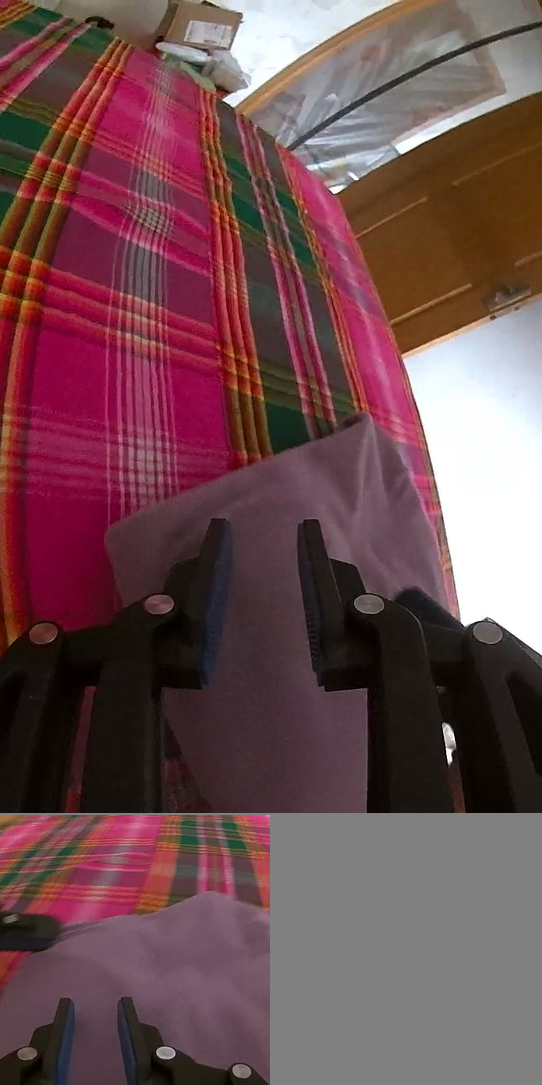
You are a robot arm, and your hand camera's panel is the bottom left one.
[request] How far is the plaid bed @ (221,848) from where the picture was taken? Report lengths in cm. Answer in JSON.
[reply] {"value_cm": 33.9}
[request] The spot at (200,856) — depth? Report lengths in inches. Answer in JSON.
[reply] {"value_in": 12.8}
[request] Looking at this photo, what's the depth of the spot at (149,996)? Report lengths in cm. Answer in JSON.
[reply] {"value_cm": 14.6}
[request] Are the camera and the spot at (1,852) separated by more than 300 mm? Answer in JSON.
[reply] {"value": true}
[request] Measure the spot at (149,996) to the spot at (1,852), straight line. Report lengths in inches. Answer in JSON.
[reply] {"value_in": 18.2}
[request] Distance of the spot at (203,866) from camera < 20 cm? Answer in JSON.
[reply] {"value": false}
